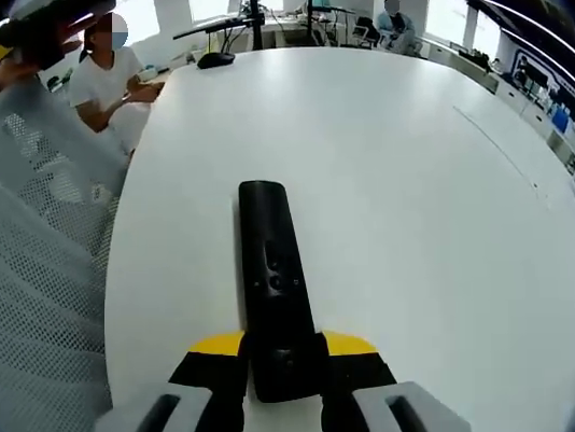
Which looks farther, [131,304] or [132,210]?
[132,210]

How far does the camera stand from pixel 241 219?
150 millimetres

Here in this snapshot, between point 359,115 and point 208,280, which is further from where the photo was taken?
point 359,115

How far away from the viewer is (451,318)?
11.5 centimetres

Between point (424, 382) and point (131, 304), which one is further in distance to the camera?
point (131, 304)

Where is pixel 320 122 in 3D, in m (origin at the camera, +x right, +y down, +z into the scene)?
(0.040, -0.113, 0.255)

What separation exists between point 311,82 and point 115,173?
1.098 feet

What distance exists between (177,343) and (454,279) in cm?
20.1

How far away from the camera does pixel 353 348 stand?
0.257 feet

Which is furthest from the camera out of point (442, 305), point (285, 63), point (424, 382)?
point (285, 63)

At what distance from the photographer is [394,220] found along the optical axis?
0.166 m

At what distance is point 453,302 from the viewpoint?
0.122m

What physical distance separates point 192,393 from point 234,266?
0.099 m

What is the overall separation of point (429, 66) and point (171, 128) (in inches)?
34.26

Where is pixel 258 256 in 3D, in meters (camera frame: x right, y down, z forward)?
(-0.016, 0.024, 0.128)

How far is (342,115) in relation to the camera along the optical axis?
0.875ft

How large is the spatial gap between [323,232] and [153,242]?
13.5cm

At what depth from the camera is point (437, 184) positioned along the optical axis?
191mm

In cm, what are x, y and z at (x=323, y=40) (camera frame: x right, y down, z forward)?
(34.9, -168.9, 166.7)

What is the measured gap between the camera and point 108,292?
0.132 meters

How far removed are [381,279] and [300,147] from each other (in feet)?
0.490

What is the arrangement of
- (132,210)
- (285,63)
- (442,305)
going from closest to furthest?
1. (442,305)
2. (132,210)
3. (285,63)

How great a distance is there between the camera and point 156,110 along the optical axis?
0.315 metres
